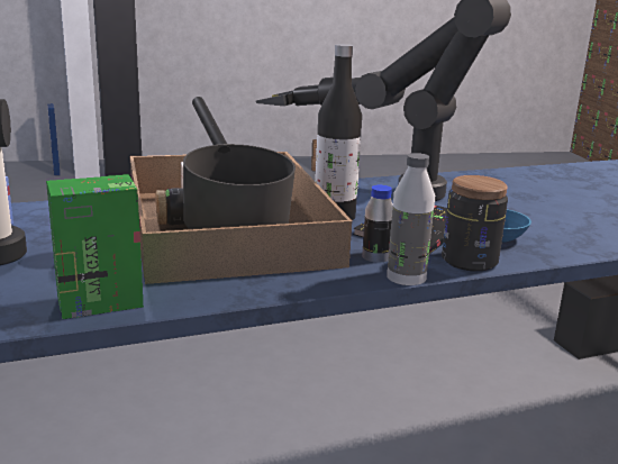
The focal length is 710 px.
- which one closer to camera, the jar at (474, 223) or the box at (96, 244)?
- the box
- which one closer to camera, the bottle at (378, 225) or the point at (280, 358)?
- the bottle at (378, 225)
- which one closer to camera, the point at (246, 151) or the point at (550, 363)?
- the point at (246, 151)
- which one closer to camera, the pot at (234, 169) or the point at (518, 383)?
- the pot at (234, 169)
